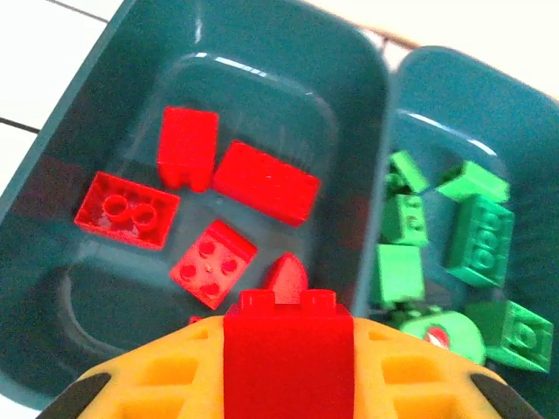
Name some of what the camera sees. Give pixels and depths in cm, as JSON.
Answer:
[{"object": "red brick", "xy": [289, 345], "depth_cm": 7.0}]

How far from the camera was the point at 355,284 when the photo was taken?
0.168 metres

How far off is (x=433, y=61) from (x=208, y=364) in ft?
0.845

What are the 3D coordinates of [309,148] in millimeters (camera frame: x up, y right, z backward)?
(47, 24, -260)

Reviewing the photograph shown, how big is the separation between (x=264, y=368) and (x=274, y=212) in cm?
16.0

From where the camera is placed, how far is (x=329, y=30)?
8.86 inches

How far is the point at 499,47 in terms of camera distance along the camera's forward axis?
0.307 meters

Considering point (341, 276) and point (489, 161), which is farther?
point (489, 161)

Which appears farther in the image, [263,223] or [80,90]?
[263,223]

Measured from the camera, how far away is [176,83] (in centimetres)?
24.7

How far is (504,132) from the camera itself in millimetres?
286

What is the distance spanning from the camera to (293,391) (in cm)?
6.8

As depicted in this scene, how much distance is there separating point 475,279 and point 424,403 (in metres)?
0.226

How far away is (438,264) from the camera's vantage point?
0.262 m

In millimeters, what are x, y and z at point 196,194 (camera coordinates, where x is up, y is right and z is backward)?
(11, -54, -227)

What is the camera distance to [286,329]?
0.233 feet

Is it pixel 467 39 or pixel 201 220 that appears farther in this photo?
pixel 467 39

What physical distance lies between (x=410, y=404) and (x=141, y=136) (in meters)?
0.223
